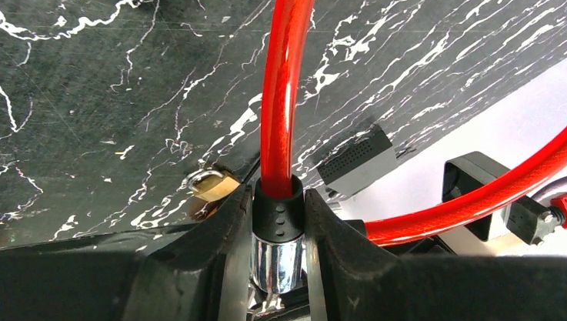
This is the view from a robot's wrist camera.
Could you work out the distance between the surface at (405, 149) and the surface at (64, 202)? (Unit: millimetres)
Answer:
About 516 millimetres
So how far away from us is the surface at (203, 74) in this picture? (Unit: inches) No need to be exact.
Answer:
About 7 inches
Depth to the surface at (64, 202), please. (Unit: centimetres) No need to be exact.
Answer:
About 23 centimetres
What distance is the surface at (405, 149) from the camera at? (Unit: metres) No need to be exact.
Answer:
About 0.59 metres
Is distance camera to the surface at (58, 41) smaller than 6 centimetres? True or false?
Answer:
False
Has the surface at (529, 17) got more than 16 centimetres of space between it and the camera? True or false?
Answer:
True
